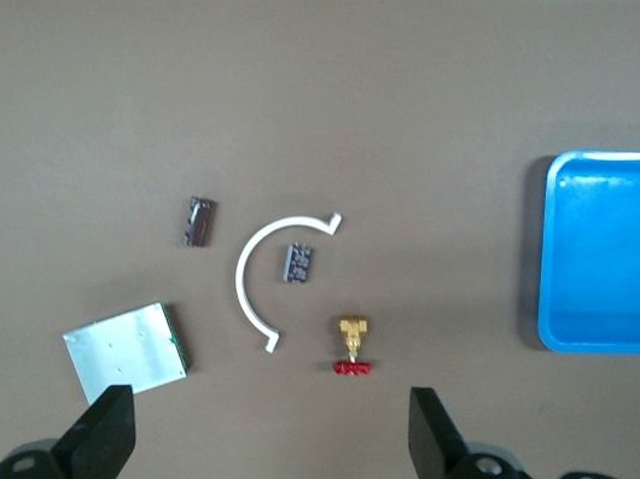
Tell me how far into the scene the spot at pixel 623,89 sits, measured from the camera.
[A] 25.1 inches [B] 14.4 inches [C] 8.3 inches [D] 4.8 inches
A

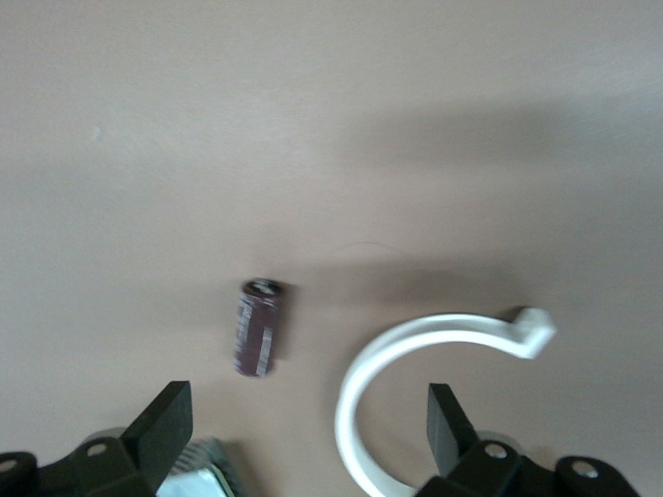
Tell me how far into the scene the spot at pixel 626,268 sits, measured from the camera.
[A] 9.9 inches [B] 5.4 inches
A

